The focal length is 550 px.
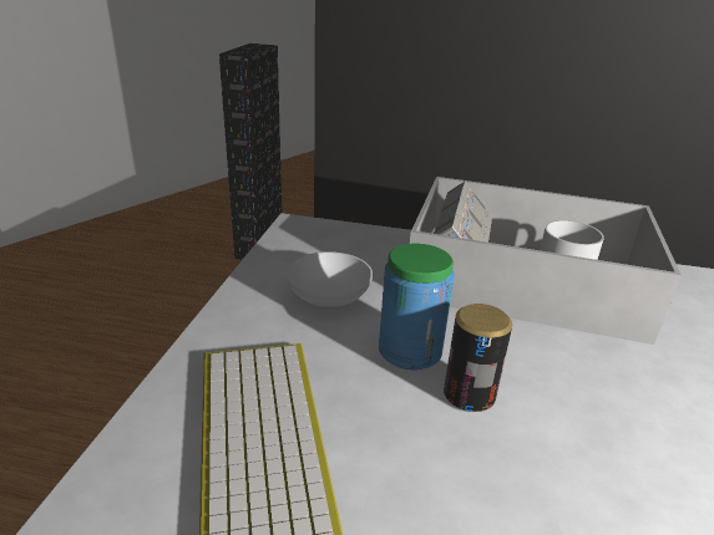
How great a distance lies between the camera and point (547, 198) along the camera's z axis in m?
1.010

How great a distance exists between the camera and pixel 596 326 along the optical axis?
82.5cm

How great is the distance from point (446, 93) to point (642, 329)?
71.0cm

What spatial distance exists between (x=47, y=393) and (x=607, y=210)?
1.695 metres

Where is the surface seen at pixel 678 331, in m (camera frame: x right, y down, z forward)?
(0.498, 0.099, 0.847)

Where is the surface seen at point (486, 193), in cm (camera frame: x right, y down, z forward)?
(24.4, -14.0, 103.8)

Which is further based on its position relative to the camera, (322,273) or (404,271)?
(322,273)

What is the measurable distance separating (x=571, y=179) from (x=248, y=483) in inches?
41.87

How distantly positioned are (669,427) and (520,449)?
20.0 cm

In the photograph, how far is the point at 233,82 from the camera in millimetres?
2170

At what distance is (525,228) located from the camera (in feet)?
3.440

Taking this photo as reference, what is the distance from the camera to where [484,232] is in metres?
0.929

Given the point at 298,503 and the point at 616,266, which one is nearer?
the point at 298,503

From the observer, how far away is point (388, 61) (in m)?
1.266

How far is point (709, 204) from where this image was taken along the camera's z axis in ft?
4.163

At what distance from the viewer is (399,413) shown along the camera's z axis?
0.668m

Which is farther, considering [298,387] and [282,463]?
[298,387]
